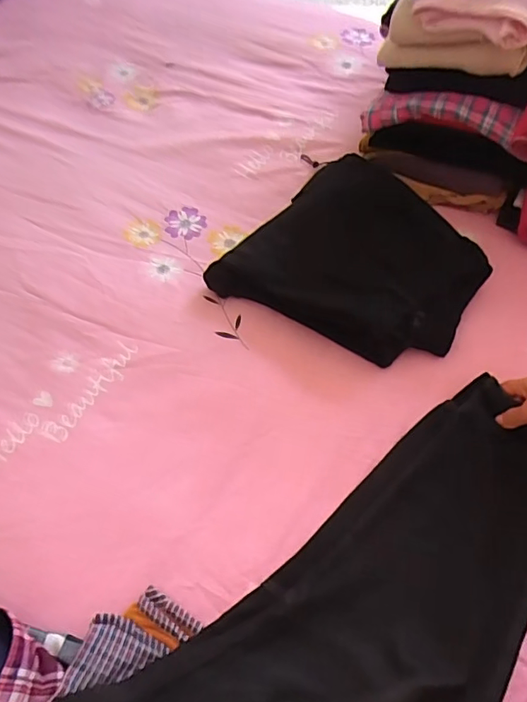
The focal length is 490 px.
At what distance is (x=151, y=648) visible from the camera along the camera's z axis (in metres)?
0.529

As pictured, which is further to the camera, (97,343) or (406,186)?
(406,186)

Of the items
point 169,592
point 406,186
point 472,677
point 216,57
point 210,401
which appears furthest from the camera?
point 216,57

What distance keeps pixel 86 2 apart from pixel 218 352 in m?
0.889

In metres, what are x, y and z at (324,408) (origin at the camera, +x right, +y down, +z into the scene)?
(0.082, 0.077, 0.662)

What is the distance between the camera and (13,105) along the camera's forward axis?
949 millimetres

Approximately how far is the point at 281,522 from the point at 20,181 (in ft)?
2.270

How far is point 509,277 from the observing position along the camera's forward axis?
2.363 feet

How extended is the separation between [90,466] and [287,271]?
0.368 m

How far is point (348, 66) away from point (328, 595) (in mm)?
927

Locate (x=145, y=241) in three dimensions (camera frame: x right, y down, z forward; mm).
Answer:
(-189, -176, 792)

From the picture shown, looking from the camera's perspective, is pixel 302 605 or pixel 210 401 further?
pixel 210 401

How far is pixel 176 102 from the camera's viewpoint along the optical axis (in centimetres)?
93.1

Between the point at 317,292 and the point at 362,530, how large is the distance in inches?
12.35

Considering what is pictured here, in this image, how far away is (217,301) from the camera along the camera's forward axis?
0.736 metres

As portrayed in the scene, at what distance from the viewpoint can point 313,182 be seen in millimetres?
789

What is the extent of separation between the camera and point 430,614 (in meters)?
0.536

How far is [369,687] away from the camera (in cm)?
49.7

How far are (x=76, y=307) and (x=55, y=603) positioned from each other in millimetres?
393

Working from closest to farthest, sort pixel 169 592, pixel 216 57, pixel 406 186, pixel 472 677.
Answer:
1. pixel 472 677
2. pixel 169 592
3. pixel 406 186
4. pixel 216 57

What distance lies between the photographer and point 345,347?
704mm

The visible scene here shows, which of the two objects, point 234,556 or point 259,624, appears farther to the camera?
point 234,556

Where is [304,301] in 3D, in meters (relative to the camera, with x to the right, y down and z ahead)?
(0.057, -0.068, 0.684)
